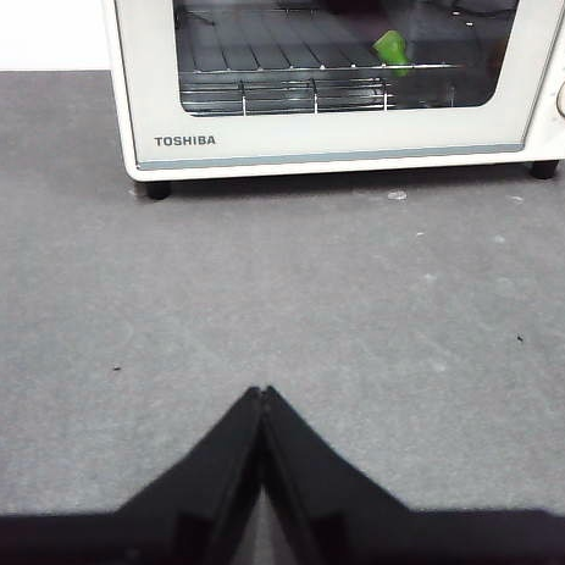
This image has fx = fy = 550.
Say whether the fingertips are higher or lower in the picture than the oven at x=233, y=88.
lower
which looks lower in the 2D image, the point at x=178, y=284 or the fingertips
the fingertips
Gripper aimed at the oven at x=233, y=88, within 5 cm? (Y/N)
N
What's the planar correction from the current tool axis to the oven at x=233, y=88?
1.9 cm left, then 7.0 cm up
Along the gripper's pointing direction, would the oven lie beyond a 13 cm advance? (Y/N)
Y
